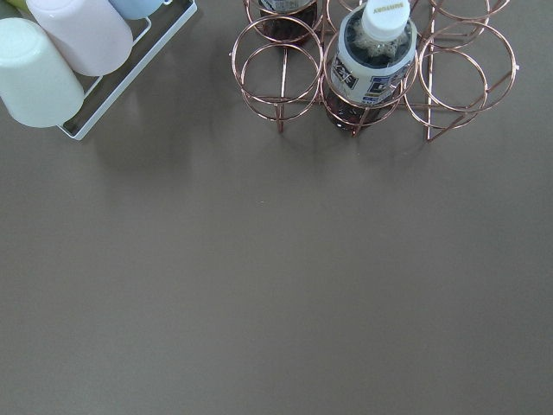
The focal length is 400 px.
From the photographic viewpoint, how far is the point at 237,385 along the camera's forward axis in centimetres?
47.3

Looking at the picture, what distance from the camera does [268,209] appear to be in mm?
485

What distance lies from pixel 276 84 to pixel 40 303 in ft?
1.306

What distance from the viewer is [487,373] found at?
0.455 meters

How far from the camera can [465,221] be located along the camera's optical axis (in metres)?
0.468

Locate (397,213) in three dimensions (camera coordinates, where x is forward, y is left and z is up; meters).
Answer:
(0.474, -0.142, -0.005)

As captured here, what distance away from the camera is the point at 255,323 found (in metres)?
0.477

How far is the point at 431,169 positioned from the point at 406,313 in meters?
0.172

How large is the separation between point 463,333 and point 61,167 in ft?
1.721

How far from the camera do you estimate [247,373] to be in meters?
0.473

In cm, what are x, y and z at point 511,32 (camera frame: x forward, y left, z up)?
(47.9, -28.1, 21.3)

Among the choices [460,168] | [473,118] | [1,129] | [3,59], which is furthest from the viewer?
[1,129]

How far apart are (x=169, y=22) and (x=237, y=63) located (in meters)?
0.101

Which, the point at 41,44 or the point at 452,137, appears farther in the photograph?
the point at 452,137

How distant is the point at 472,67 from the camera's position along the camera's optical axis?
1.576ft

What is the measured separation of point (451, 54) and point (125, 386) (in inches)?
21.99

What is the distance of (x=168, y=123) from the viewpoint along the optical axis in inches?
19.69

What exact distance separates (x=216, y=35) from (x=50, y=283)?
14.58 inches

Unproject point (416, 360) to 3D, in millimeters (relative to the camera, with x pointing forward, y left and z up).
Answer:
(461, -161, -174)

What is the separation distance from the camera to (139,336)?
485 millimetres

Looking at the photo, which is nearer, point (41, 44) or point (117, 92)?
point (41, 44)

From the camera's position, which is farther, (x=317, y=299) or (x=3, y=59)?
(x=317, y=299)

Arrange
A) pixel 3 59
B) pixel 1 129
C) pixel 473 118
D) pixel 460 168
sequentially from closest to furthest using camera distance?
pixel 3 59 < pixel 473 118 < pixel 460 168 < pixel 1 129
